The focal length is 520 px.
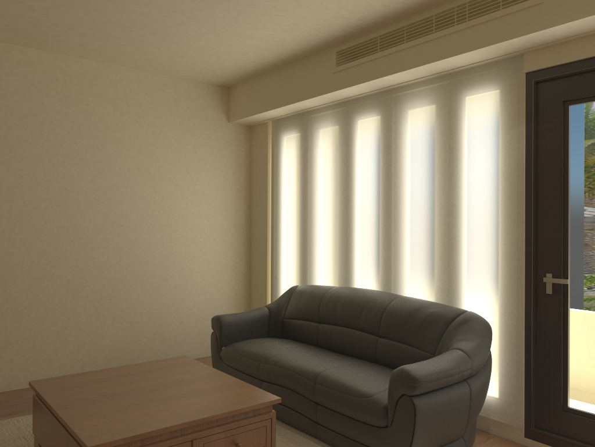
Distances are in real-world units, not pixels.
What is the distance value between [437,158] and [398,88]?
73 centimetres

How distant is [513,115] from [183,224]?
135 inches

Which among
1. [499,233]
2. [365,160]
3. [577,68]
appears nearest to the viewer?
[577,68]

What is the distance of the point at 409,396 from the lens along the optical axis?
2875 mm

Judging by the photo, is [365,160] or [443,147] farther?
[365,160]

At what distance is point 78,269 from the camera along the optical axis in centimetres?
482

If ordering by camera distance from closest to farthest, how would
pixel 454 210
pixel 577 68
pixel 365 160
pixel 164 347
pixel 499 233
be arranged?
pixel 577 68 < pixel 499 233 < pixel 454 210 < pixel 365 160 < pixel 164 347

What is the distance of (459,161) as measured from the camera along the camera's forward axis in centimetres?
379

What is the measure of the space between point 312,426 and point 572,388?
1.67 m

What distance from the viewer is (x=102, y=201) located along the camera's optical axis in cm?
496

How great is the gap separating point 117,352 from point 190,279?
3.37ft

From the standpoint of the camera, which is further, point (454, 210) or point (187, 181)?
point (187, 181)

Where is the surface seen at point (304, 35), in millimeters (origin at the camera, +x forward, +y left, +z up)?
(4232, -55, 1539)

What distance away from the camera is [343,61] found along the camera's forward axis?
4.48m

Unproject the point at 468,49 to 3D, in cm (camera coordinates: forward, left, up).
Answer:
(342, -114, 115)

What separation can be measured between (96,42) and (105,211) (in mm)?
1542

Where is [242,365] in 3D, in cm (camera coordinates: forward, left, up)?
(414, 44, -114)

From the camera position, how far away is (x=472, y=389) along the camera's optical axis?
3.17 m

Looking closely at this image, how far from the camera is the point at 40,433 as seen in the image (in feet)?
9.76

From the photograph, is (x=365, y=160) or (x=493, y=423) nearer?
(x=493, y=423)

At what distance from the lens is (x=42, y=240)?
4.63 m

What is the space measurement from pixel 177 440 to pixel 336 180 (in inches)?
115

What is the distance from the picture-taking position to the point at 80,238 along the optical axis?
15.9 feet
